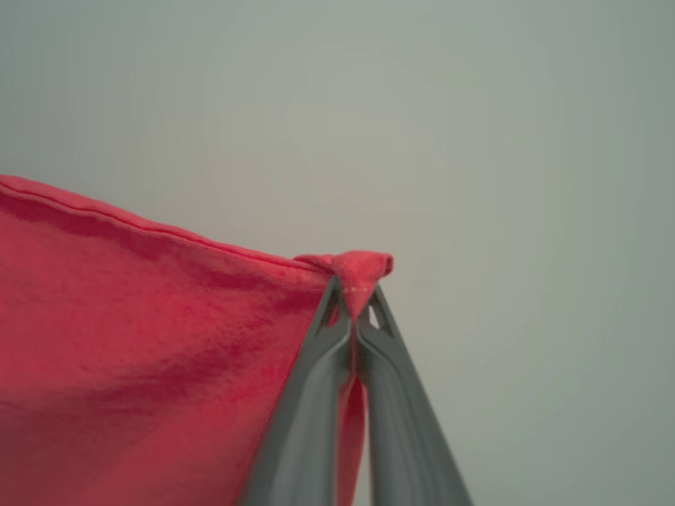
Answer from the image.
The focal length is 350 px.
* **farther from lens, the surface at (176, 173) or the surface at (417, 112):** The surface at (176, 173).
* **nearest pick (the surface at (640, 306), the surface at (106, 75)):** The surface at (640, 306).
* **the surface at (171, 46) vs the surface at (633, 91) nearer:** The surface at (633, 91).
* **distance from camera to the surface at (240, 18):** 32.5 centimetres.
